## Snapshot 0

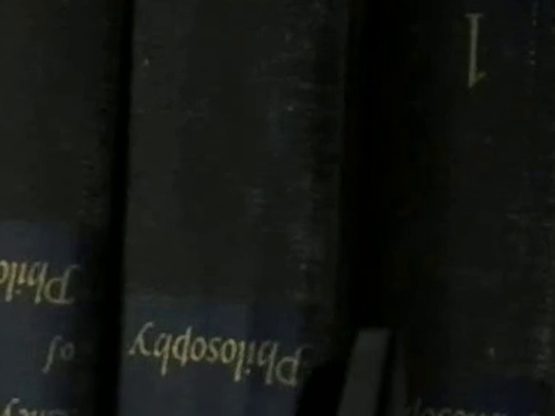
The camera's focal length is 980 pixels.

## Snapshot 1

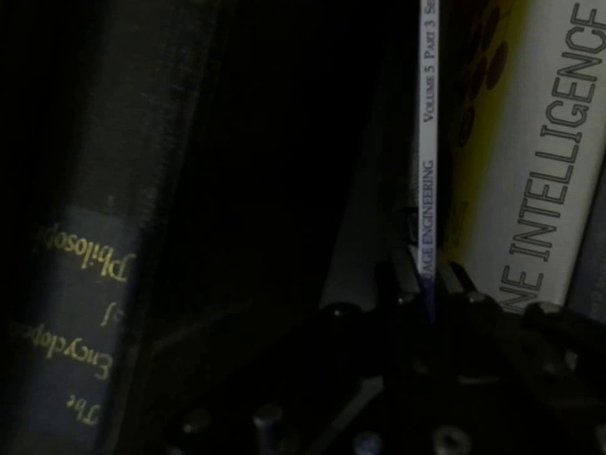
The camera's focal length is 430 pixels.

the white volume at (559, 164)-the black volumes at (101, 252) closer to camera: the black volumes
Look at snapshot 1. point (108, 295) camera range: 118 mm
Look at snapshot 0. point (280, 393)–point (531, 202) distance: 61 mm
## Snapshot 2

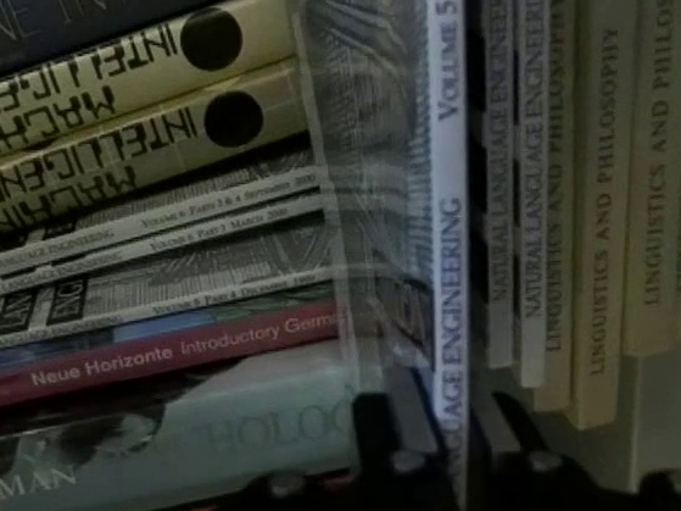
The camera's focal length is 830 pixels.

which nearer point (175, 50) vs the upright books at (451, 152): the upright books at (451, 152)
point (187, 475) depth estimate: 313 mm
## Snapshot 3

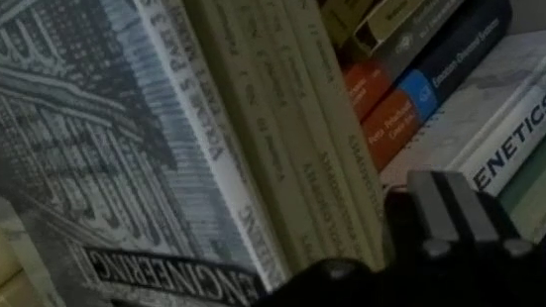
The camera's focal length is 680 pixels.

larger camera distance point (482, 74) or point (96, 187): point (482, 74)
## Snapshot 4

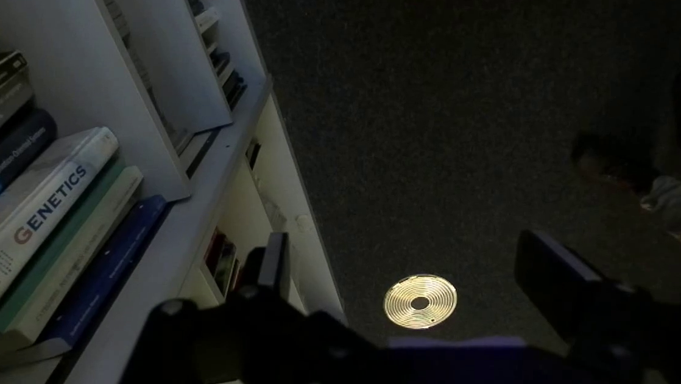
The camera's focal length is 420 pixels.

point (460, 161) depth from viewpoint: 1509 mm
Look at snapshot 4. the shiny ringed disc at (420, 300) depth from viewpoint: 1826 mm
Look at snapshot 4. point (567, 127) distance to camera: 1461 mm
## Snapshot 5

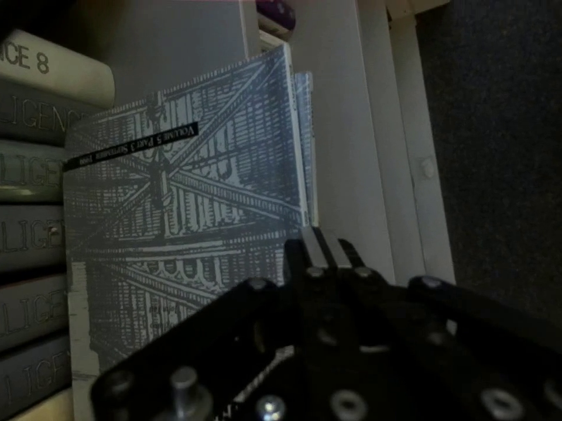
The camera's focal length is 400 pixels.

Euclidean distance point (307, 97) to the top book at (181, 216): 94 mm
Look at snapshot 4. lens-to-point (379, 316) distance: 1865 mm
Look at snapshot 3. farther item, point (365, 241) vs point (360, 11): point (360, 11)
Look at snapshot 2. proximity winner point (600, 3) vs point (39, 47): point (600, 3)
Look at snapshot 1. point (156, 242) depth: 116 mm
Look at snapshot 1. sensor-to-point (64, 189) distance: 120 mm
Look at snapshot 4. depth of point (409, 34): 1292 mm
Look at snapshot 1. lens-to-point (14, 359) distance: 127 mm
